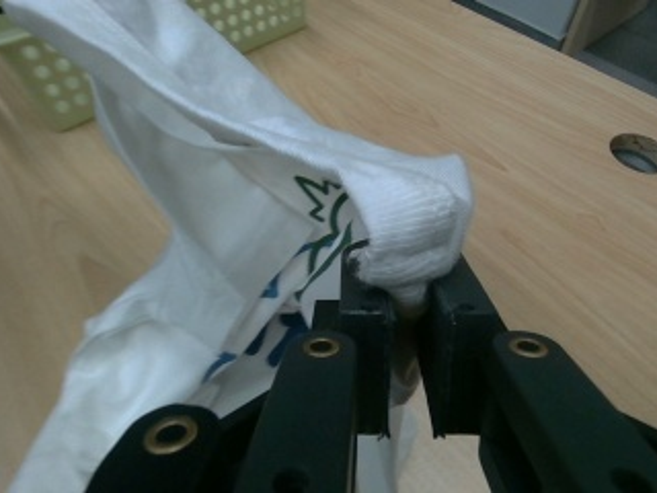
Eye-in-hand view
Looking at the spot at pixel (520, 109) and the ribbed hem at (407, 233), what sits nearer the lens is the ribbed hem at (407, 233).
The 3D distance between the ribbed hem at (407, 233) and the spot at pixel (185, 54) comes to one hundred twenty-three millimetres.
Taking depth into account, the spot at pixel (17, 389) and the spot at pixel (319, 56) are three hundred sixty-seven millimetres apart.
